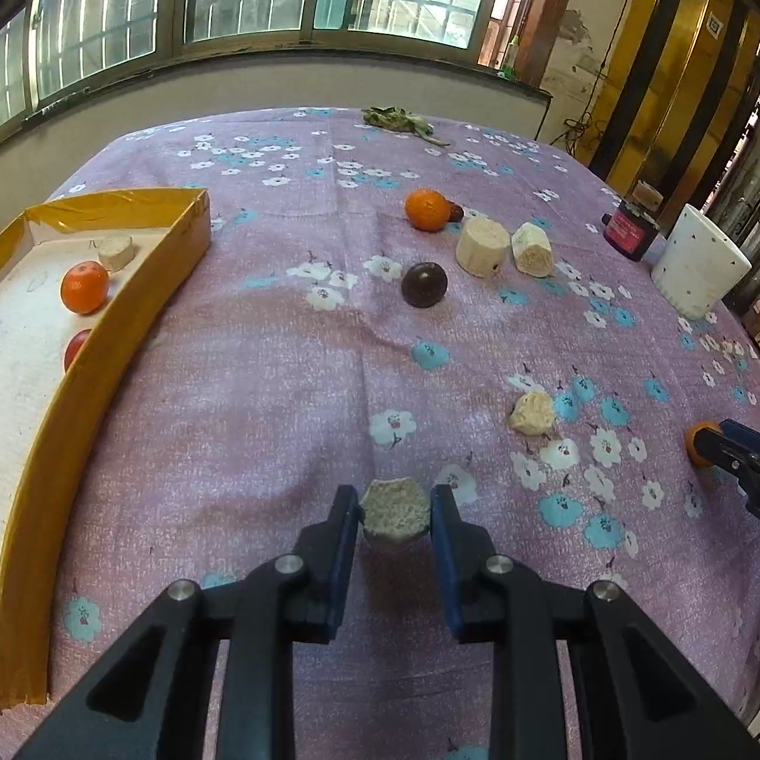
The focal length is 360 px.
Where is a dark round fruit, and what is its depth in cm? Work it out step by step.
Position in the image: (424, 283)
Opposite edges: (401, 285), (447, 285)
Size in the image = 447 − 401 = 46 px
Actual size ≈ 2.7 cm
Depth = focal length × actual size / size in the image = 360 × 2.7 / 46 = 21.1 cm
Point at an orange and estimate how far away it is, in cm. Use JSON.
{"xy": [427, 209], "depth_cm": 23.7}
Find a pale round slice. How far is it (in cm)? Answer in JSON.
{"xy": [116, 252], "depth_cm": 17.9}
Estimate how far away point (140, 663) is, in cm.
4.3
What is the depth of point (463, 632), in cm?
6.3
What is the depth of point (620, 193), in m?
1.00
